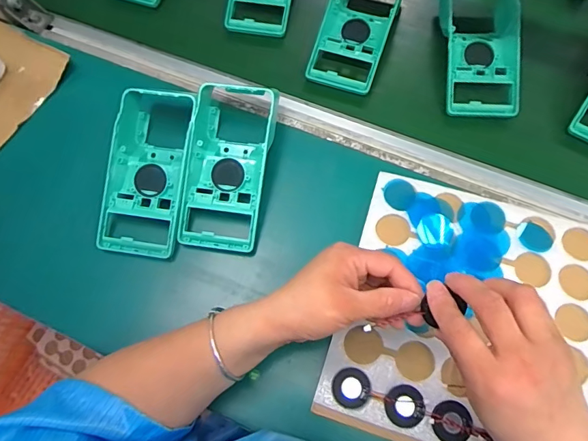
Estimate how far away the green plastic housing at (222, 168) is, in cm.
44.8
